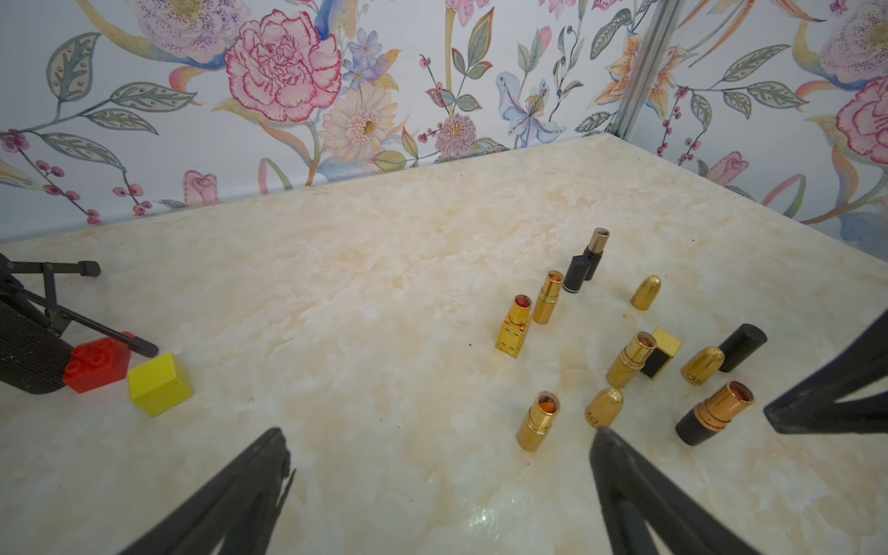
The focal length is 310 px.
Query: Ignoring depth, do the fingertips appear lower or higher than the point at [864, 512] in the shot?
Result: Higher
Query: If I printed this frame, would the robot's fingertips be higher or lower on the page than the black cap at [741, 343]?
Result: Lower
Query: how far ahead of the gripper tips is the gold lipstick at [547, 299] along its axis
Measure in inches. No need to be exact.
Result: About 8 inches
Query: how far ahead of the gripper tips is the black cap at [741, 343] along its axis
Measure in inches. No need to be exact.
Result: About 6 inches
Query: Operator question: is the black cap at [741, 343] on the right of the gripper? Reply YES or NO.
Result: YES
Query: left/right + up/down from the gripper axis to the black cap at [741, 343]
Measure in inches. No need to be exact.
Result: Right by 11 inches, down by 4 inches
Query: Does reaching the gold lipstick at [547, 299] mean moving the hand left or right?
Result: Right
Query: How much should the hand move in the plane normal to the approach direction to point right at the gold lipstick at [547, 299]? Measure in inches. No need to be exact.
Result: Right by 4 inches, down by 3 inches
